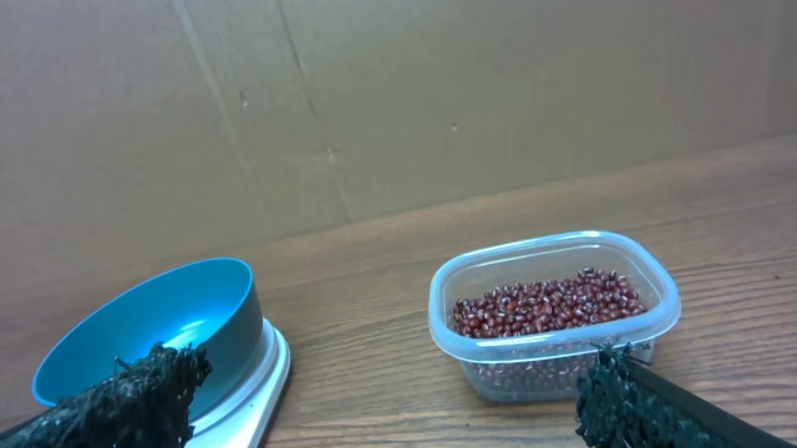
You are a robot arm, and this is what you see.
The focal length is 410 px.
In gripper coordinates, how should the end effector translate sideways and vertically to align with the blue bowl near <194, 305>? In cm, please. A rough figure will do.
20 centimeters left / 17 centimeters down
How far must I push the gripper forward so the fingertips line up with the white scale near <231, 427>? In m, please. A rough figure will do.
0.14 meters
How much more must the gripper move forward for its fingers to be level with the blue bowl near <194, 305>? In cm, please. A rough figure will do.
26 centimeters
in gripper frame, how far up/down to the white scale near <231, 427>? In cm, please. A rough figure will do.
20 centimeters down
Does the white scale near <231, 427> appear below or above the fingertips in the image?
below
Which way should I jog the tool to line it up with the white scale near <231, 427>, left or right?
left
